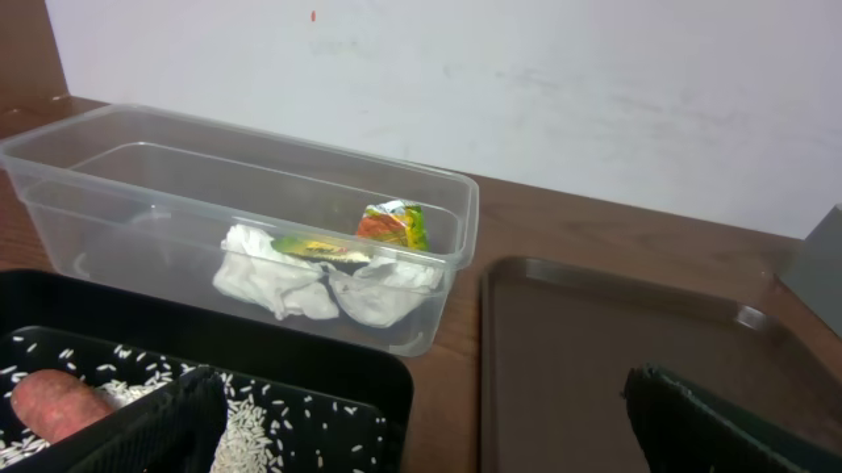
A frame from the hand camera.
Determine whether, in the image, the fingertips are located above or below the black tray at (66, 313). below
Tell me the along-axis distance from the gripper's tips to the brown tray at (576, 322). 24cm
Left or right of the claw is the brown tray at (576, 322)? right
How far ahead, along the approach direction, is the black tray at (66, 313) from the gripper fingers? 15cm
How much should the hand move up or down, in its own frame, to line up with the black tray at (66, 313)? 9cm down
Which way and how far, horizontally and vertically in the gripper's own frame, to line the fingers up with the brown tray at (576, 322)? 14cm right, then 16cm down
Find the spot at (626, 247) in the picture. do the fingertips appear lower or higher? lower
